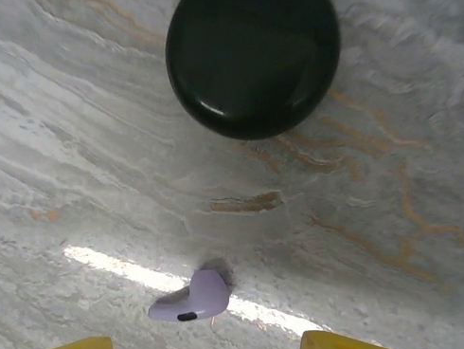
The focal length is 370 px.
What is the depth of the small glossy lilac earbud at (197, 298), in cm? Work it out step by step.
Actual span ≈ 2.4 cm
Opposite edges: (170, 320), (223, 280)
Span in the image = √((223 − 170)² + (320 − 280)²) = 66 px
Distance from the camera = focal length × actual span ÷ span in the image = 370 × 2.4 ÷ 66 = 13.5 cm
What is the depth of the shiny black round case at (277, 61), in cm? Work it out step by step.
Actual span ≈ 4.8 cm
Opposite edges: (166, 61), (338, 61)
Span in the image = 338 − 166 = 172 px
Distance from the camera = focal length × actual span ÷ span in the image = 370 × 4.8 ÷ 172 = 10.3 cm
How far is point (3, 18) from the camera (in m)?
0.134
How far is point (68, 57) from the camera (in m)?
0.131
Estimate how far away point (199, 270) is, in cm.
13.1
